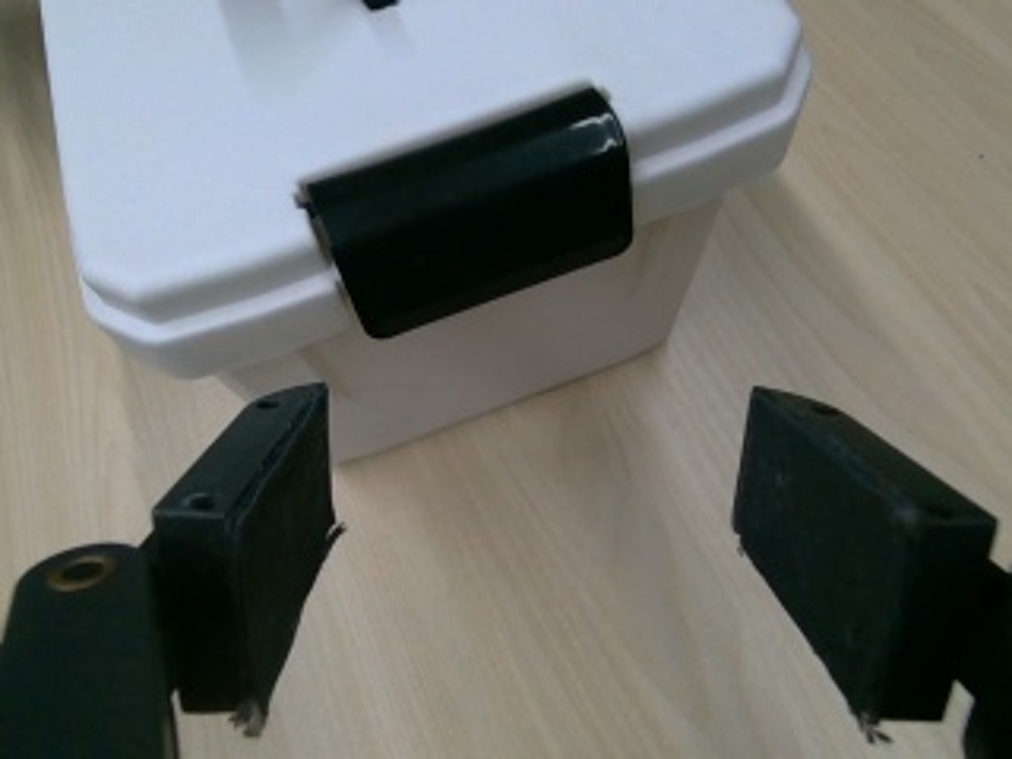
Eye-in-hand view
**Is pulling the white lid to the left in the photo a way to move it away from the black latch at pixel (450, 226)?
a: no
b: yes**
b

**In a Cartesian frame with y pointing up over the image, would subtracting the y of the white lid from the y of the black latch give a negative or positive number?
a: positive
b: negative**
b

**To keep the black latch from colliding with the white lid, which sideways direction in the image should it not be moved, right or left?
a: left
b: right**
a

